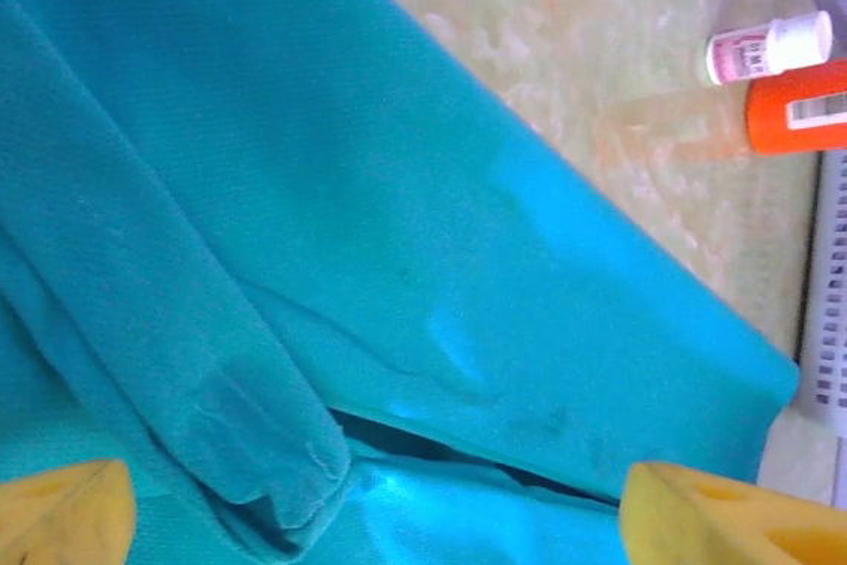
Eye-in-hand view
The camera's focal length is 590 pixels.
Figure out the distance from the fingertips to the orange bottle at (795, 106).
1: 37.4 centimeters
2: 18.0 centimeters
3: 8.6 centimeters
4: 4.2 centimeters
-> 1
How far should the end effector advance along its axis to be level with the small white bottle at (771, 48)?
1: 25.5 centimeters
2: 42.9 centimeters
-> 1
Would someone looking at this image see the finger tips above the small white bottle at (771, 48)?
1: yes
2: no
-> 2
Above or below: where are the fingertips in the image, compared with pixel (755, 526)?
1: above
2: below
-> 1
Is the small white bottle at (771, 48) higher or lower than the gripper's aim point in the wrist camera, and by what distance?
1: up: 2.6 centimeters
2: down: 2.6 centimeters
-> 1
